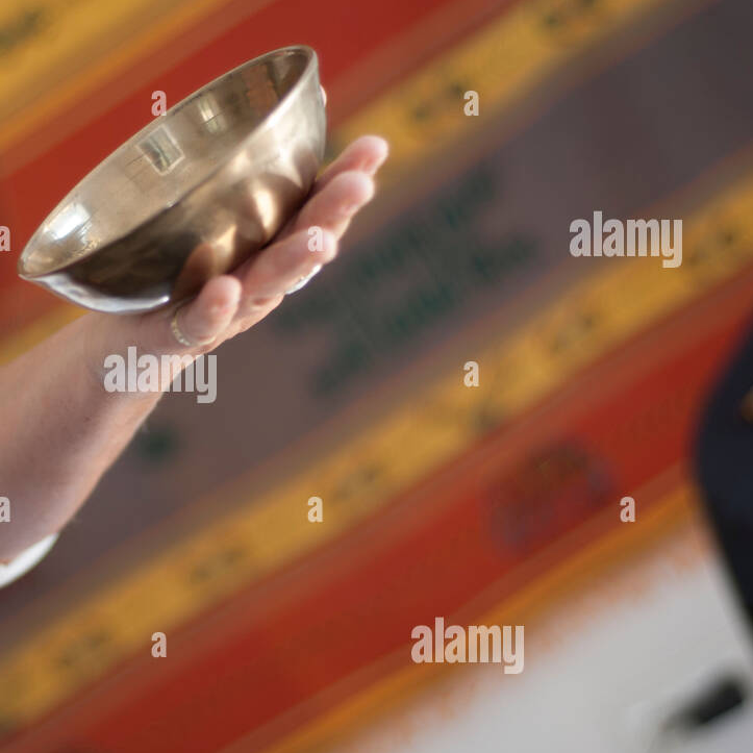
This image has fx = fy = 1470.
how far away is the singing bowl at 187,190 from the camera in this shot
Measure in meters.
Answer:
The camera is 0.607 meters from the singing bowl at 187,190.
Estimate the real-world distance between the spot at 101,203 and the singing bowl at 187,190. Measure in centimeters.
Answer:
About 15.4 centimeters.
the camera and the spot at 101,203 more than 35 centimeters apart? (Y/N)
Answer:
Y
